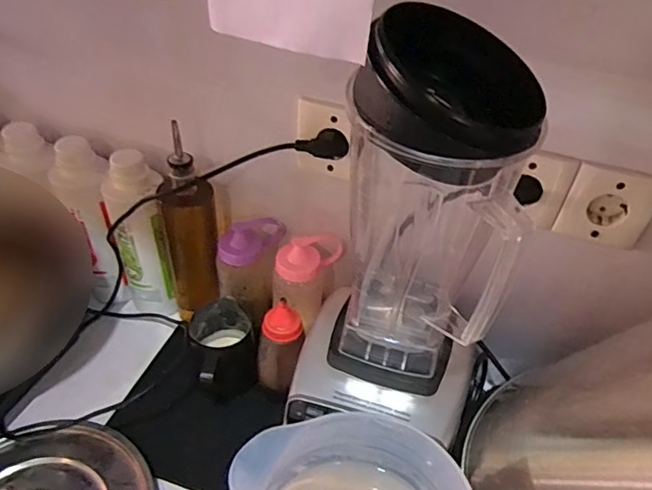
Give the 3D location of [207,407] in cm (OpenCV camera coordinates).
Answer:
(-16.3, 22.5, 71.4)

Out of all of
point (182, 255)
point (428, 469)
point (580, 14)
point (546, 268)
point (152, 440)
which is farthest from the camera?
point (182, 255)

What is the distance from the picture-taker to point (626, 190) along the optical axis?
0.55m

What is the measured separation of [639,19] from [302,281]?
0.45 m

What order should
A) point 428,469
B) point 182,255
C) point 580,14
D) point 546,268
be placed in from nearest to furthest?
point 428,469 < point 580,14 < point 546,268 < point 182,255

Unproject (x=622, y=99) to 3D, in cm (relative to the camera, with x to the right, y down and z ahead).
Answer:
(29.5, -14.2, 53.7)

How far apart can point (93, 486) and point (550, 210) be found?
2.006ft

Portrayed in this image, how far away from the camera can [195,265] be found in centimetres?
77.8

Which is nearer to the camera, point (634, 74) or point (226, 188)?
point (634, 74)

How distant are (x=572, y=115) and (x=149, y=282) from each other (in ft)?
1.92

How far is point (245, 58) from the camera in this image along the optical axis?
1.957ft

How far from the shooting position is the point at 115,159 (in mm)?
682

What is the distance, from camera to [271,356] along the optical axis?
652 millimetres

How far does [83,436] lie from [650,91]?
74.6 centimetres

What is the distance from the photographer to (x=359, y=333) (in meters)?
0.54

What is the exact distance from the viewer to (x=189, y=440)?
706 millimetres

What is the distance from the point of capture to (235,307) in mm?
726

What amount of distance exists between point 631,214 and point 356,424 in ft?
1.18

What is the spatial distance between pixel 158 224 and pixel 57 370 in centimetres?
27.0

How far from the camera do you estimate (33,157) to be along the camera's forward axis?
75.9 cm

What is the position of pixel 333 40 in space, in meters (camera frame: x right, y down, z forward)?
(0.003, -0.086, 0.236)

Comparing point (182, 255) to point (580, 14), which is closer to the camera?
point (580, 14)
